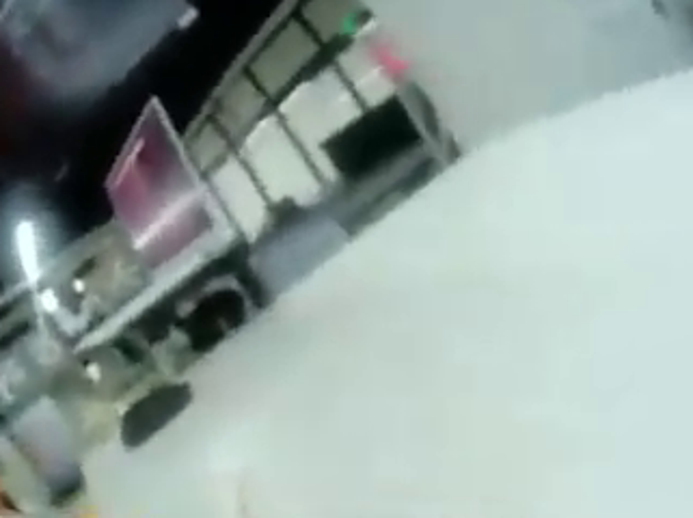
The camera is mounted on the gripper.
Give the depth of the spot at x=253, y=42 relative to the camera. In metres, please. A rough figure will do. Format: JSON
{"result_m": 4.1}

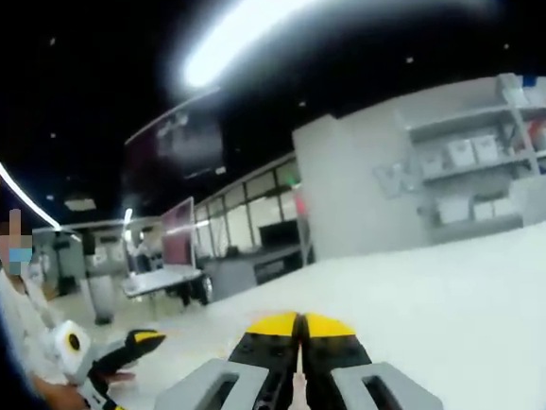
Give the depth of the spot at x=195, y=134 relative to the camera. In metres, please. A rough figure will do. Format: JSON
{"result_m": 0.6}

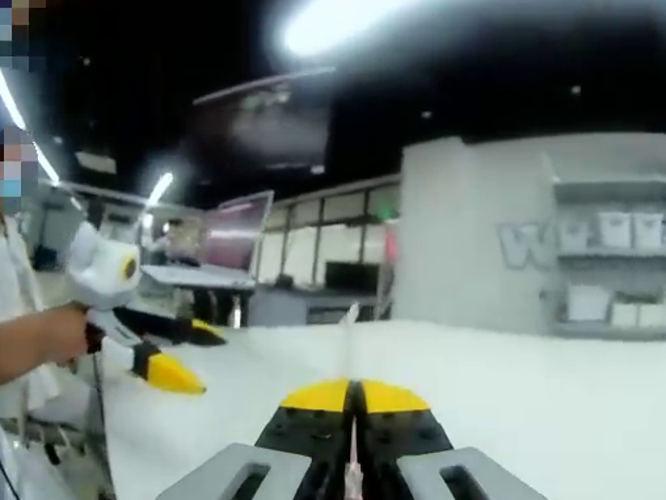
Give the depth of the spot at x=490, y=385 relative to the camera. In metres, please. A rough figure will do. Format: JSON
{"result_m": 0.4}

